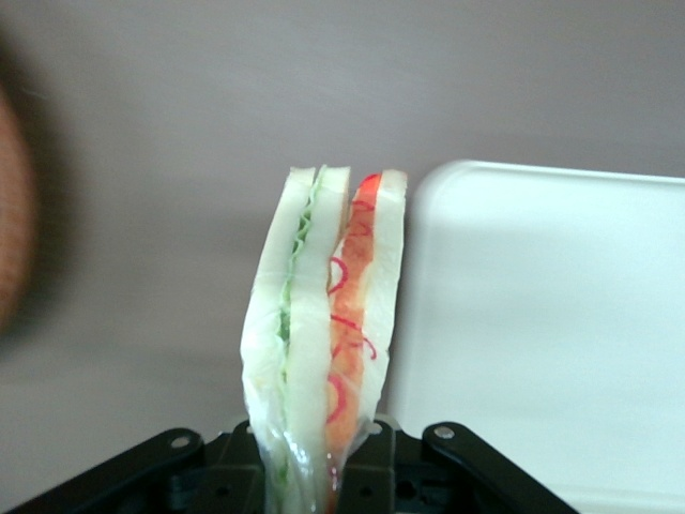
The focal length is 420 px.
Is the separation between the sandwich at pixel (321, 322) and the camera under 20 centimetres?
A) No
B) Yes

B)

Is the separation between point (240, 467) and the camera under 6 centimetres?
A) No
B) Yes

A)

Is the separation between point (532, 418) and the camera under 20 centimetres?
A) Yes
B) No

B)

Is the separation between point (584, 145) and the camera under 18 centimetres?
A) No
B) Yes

A)

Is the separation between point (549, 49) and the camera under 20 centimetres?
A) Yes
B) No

B)

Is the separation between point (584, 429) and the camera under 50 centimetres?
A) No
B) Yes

B)

